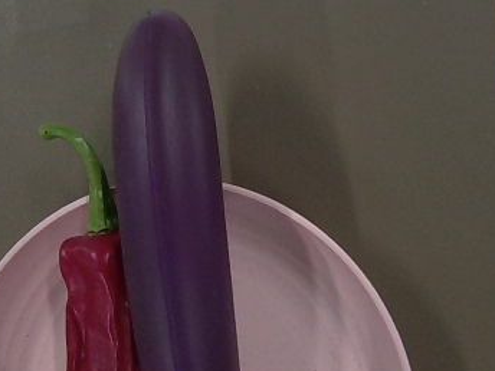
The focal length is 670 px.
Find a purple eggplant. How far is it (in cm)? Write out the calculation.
Location: (164, 133)
Edges: (125, 267), (228, 256)
Apparent size = √((228 - 125)² + (267 - 256)²) = 104 px
True size ≈ 3.9 cm
Distance from the camera = focal length · true size / apparent size = 670 · 3.9 / 104 = 25.1 cm
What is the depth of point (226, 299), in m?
0.254
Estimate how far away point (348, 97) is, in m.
0.304
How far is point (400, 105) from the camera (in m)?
0.300
